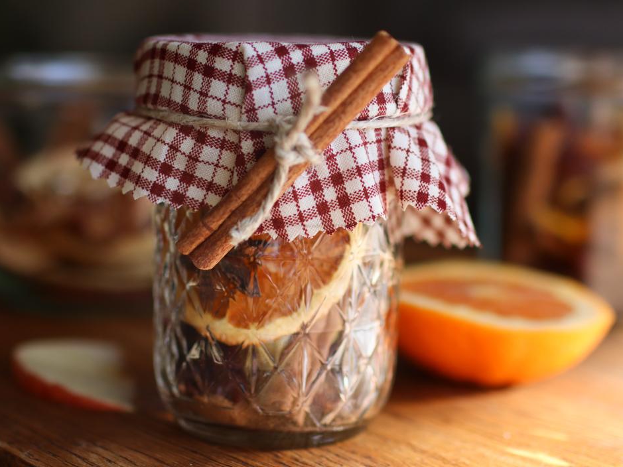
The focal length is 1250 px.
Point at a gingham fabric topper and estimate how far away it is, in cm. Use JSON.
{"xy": [262, 99], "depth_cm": 33.7}
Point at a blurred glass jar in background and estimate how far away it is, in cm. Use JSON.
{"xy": [581, 168], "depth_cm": 50.1}
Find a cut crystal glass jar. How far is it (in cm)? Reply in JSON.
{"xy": [310, 243], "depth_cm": 35.6}
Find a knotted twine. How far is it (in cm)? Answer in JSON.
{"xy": [282, 142], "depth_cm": 32.4}
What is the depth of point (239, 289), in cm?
35.7
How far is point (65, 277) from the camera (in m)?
0.50
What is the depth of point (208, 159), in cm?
34.2
